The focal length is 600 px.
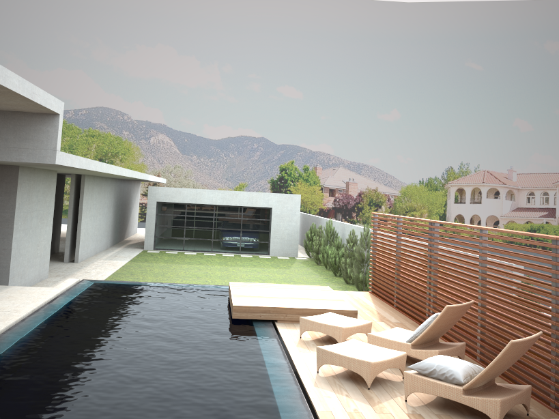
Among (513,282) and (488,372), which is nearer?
(488,372)

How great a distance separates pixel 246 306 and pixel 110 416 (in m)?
4.36

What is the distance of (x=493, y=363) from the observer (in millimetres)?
5768

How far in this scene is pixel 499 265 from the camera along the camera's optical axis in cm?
757

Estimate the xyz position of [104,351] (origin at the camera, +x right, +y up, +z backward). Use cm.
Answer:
(-214, -172, -755)

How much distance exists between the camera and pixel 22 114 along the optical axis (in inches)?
425

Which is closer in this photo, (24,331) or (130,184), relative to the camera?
(24,331)

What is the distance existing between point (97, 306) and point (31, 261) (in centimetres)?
572

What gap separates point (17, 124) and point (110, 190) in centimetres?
1518

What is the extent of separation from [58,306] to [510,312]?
272 inches

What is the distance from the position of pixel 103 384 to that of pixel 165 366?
0.92 meters

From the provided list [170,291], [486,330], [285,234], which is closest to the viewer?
[486,330]

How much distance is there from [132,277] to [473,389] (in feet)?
43.9

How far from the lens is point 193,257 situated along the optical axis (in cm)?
2467

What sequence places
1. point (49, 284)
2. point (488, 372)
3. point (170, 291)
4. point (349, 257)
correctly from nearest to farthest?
point (488, 372), point (170, 291), point (49, 284), point (349, 257)

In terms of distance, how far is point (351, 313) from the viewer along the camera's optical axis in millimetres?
9947

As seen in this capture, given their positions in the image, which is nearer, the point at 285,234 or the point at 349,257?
the point at 349,257

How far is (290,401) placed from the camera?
6.22 meters

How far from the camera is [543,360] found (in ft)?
21.6

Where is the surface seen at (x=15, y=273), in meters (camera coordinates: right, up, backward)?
(-6.04, -1.45, -13.90)

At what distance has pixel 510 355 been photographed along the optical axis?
5.84m

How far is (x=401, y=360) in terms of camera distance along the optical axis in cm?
713

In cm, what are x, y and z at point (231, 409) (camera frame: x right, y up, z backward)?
(-45, -185, -589)
